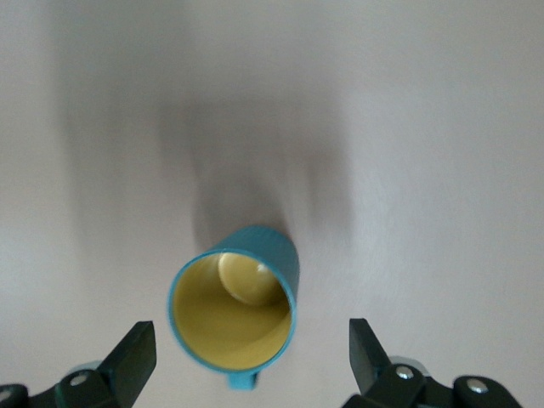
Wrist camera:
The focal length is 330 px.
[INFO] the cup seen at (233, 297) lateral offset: left: 1 inch
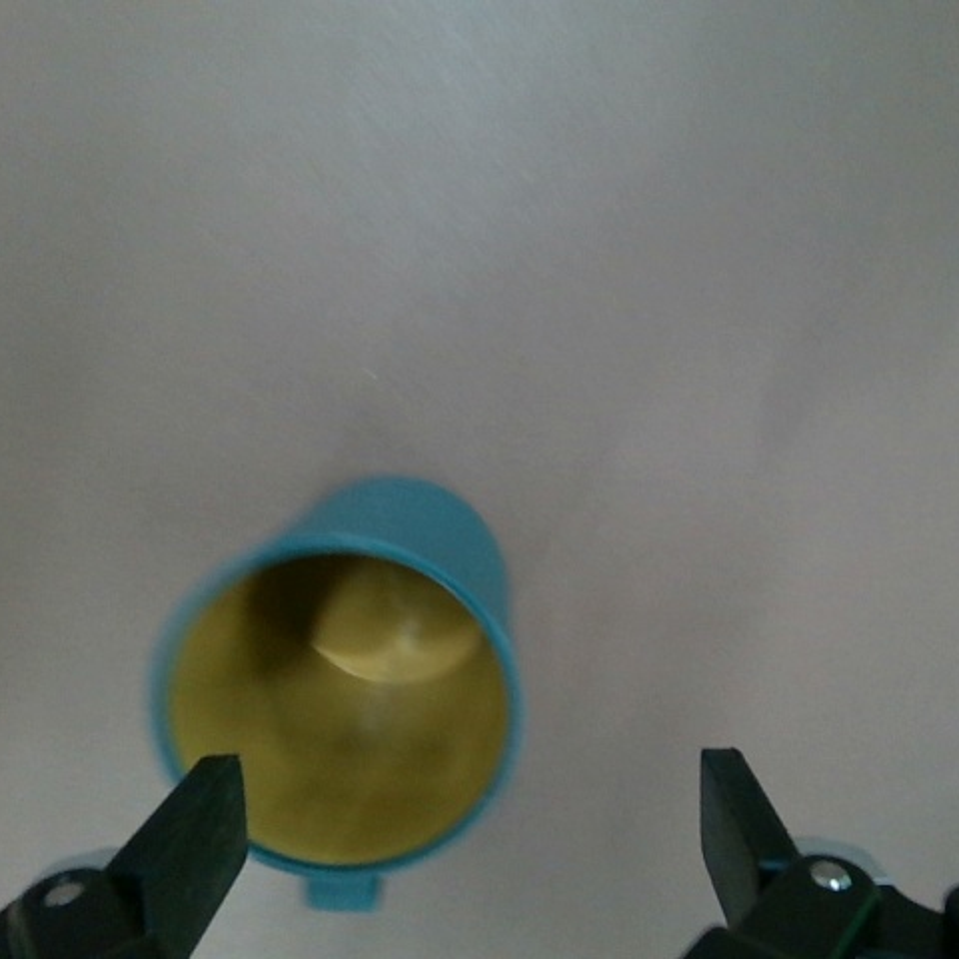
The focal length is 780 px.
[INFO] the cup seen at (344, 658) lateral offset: left: 2 inches
